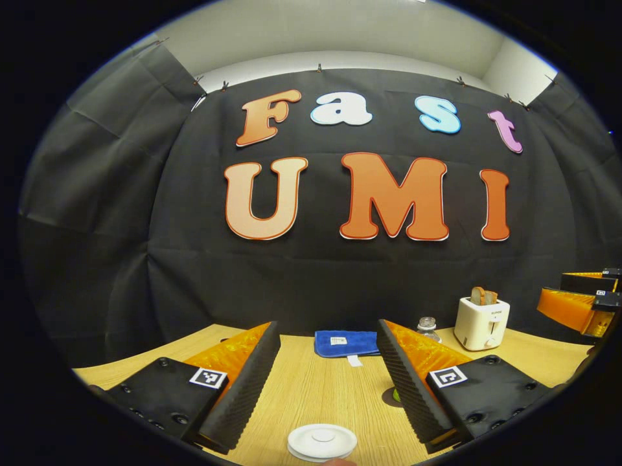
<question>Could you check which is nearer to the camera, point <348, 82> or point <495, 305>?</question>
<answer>point <495, 305></answer>
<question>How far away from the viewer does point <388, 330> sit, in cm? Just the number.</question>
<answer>12.0</answer>
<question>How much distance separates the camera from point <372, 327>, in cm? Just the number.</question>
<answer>61.5</answer>
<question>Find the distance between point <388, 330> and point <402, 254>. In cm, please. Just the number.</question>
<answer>53.7</answer>
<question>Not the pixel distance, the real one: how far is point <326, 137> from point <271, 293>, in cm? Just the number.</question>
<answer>65.1</answer>
